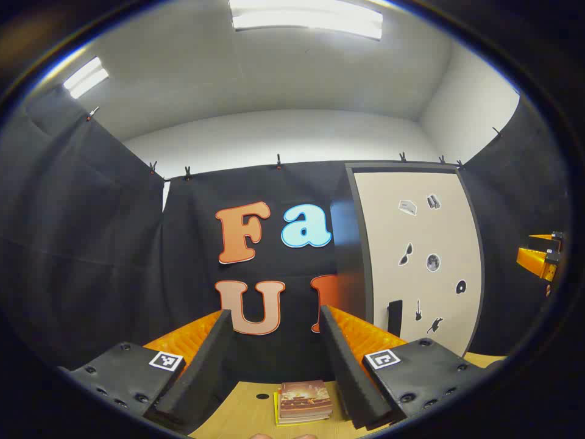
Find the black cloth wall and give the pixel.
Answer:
(87, 244)

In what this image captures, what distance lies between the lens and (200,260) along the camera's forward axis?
859mm

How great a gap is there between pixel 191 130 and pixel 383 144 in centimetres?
227.9

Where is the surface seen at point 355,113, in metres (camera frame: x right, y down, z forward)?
(0.828, -1.499, 2.028)

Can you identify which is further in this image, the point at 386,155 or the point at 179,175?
the point at 386,155

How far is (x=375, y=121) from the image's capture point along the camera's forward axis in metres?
1.995

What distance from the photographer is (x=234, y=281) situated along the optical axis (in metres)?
0.802

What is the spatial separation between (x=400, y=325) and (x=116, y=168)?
1.170 m

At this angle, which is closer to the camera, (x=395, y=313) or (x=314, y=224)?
(x=395, y=313)

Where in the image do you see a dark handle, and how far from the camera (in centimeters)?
(395, 317), 31.8 centimeters

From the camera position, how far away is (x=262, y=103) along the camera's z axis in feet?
6.316

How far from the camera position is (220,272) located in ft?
2.706

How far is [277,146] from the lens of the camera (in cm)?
187.1

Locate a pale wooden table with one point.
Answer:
(251,414)

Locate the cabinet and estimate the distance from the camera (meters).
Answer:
(416, 256), 0.366 meters

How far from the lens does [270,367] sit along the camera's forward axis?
655mm

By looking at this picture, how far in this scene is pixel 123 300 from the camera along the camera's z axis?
1.572ft

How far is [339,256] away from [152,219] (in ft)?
2.986

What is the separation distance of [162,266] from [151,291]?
0.165 meters

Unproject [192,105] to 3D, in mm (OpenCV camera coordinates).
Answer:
(-1146, -1568, 1720)

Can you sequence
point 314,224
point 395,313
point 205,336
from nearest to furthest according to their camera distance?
point 205,336, point 395,313, point 314,224
